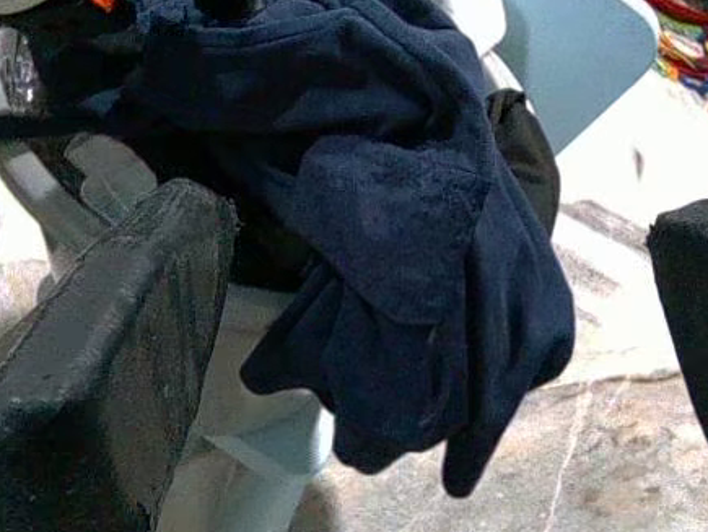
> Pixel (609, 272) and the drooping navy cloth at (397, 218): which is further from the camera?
pixel (609, 272)
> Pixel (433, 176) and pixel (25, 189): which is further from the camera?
pixel (25, 189)
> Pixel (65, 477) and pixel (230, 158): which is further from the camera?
pixel (230, 158)
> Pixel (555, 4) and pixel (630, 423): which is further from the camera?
pixel (630, 423)
